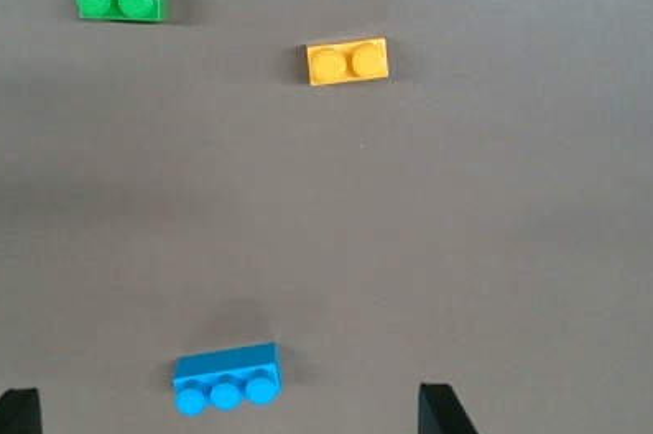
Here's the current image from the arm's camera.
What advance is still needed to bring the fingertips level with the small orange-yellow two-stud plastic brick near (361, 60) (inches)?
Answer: about 13.5 in
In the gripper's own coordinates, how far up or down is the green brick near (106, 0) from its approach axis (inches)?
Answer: 6.0 in up
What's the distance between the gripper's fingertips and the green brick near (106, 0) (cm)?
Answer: about 38.0 cm
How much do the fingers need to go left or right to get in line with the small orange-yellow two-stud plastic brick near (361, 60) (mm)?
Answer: 78 mm to the right
